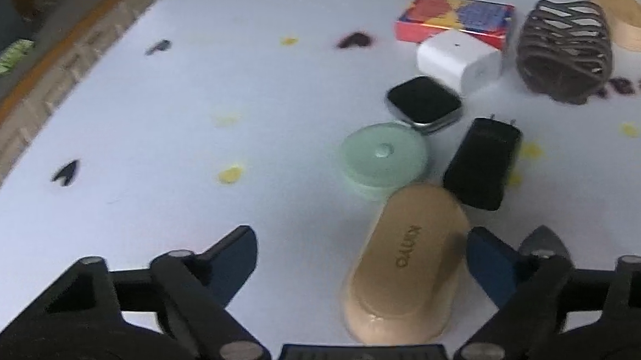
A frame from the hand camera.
Input: Which way should the wrist camera pan, right or left, to push the black charger out of the image soonest?
Output: Left.
Input: To set a cup at the far right of the pair in the image, next to which object should it go, the mint round disc or the black charger?
Output: The black charger.
